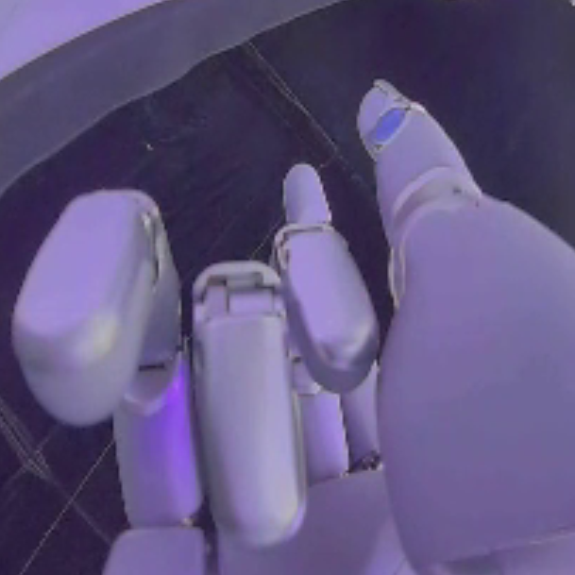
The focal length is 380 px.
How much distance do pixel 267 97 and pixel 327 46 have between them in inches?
6.25

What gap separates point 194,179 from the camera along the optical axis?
2.543ft

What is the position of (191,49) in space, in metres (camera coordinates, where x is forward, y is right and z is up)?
(0.324, -0.095, 0.165)

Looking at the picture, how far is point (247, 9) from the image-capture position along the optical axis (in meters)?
0.346

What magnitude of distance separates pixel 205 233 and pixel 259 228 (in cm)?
11.7

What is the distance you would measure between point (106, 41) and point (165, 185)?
52.8 cm

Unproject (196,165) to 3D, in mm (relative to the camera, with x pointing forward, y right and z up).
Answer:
(775, -190, 191)

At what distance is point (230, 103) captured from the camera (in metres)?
0.789

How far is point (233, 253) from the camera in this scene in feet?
2.666

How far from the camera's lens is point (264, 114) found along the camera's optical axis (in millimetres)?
819

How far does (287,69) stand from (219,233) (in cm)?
31.9

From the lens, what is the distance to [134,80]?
0.291 meters

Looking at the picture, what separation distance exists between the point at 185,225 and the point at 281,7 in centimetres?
45.4

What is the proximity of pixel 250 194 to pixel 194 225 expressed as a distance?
13.2cm

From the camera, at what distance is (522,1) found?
564 millimetres

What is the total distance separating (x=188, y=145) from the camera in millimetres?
760

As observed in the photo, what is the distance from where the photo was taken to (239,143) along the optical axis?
31.72 inches

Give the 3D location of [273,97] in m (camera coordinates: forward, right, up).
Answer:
(0.826, -0.044, 0.334)
